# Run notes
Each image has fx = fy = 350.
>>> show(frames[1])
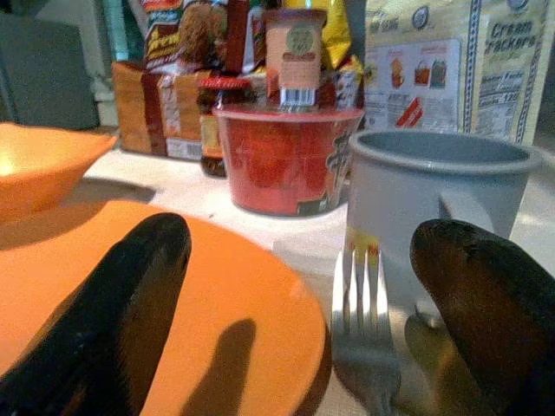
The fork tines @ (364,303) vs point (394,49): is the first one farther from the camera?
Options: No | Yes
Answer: No
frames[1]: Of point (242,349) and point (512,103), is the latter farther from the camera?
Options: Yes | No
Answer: Yes
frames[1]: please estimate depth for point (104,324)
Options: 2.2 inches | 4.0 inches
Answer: 2.2 inches
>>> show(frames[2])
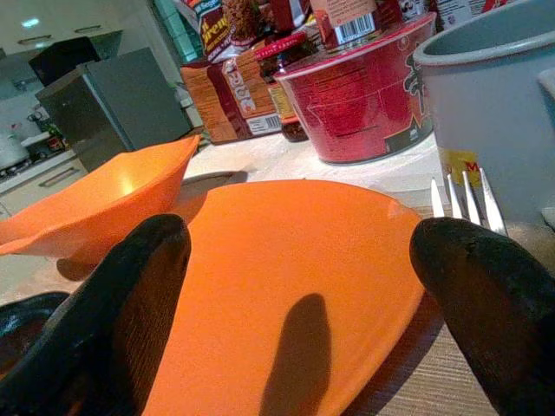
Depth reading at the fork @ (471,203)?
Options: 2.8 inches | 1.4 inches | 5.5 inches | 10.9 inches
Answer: 5.5 inches
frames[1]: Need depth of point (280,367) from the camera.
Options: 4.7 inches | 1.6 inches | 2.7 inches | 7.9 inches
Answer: 4.7 inches
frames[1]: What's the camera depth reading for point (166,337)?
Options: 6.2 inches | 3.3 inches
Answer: 3.3 inches
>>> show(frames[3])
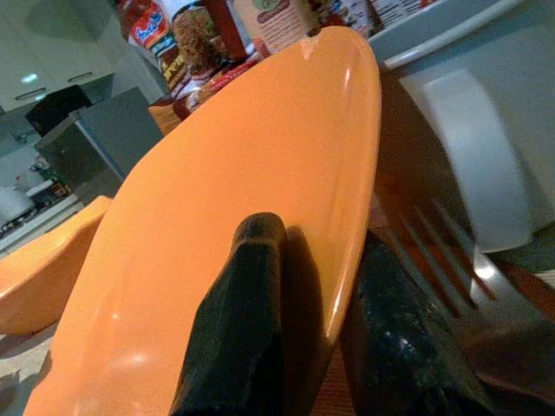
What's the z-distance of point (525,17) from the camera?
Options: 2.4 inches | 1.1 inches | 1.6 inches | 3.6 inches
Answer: 3.6 inches
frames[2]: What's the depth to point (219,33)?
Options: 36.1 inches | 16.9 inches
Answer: 16.9 inches
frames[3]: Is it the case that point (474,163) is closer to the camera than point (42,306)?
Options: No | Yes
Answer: Yes
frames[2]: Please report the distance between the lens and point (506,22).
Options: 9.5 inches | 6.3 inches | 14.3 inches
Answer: 6.3 inches
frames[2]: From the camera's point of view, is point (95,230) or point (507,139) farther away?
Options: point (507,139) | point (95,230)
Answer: point (95,230)
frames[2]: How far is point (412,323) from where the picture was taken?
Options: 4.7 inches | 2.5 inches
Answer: 4.7 inches
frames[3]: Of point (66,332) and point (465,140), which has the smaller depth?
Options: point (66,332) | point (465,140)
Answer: point (465,140)
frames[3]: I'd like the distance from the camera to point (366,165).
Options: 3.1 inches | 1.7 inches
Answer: 3.1 inches
